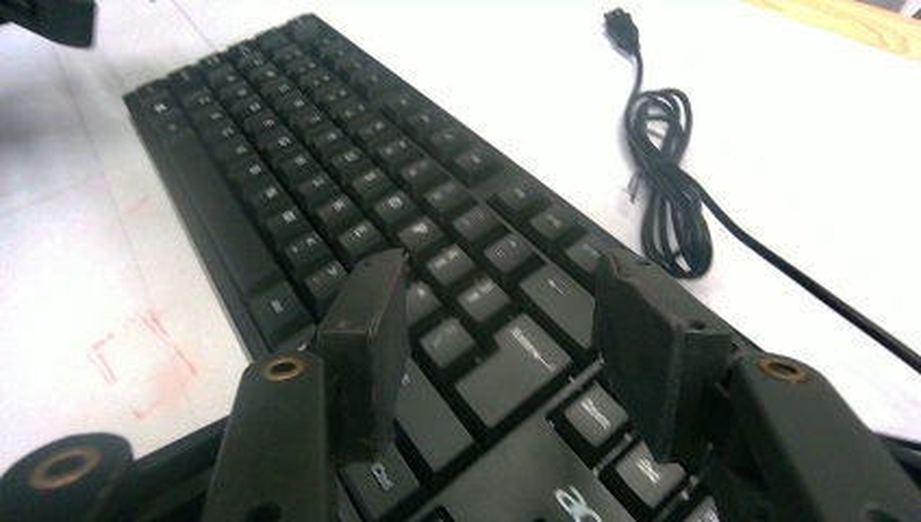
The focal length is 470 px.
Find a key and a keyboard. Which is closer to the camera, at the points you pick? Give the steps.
Key: at (522, 373), depth ≈ 14.3 cm
Keyboard: at (324, 170), depth ≈ 21.6 cm
Compare the depths: 14.3 < 21.6
Closer: key
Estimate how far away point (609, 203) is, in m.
0.212
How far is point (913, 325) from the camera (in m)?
0.168
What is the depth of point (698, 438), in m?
0.074
